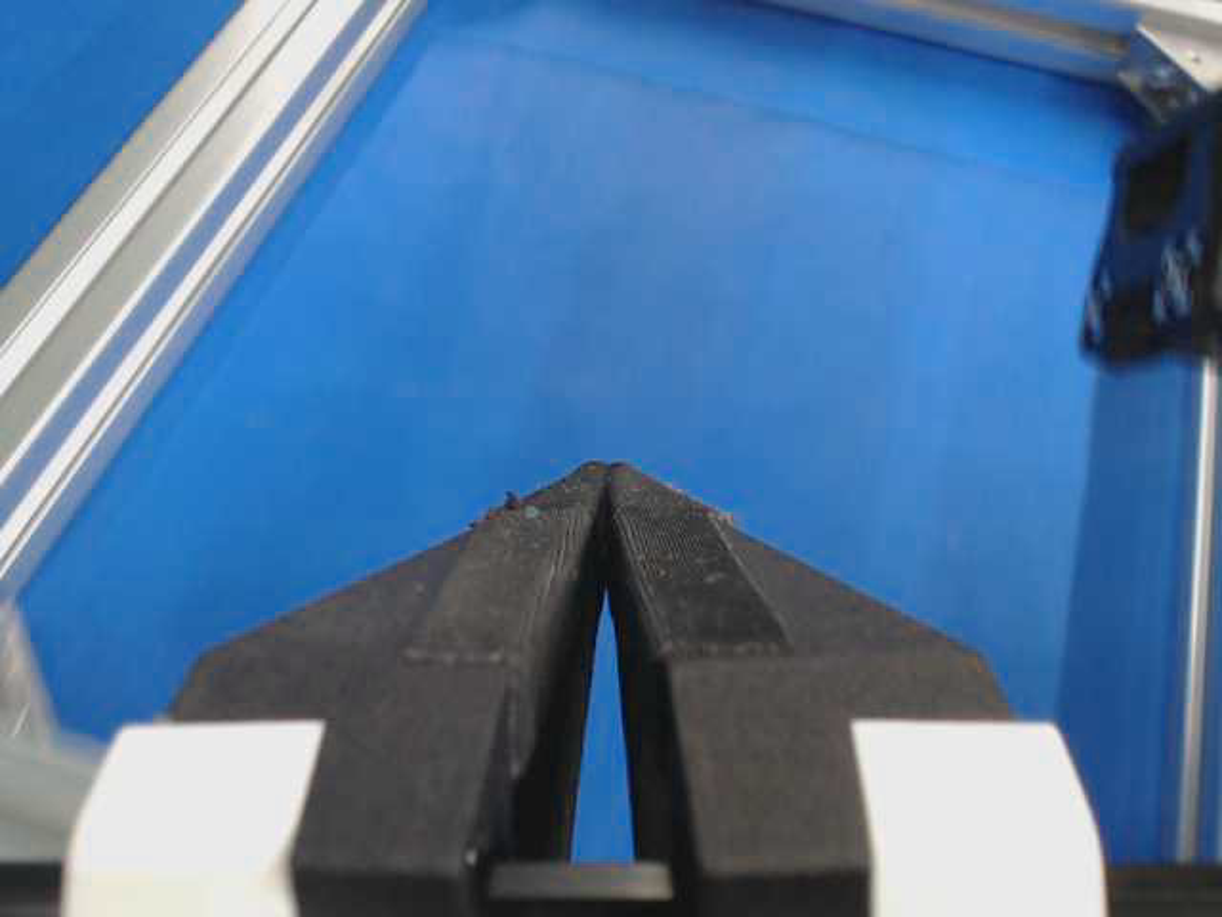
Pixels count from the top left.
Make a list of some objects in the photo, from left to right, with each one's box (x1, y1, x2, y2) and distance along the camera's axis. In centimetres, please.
- silver aluminum rail: [0, 0, 424, 600]; 26.8 cm
- black plastic bracket: [1083, 96, 1222, 361]; 17.5 cm

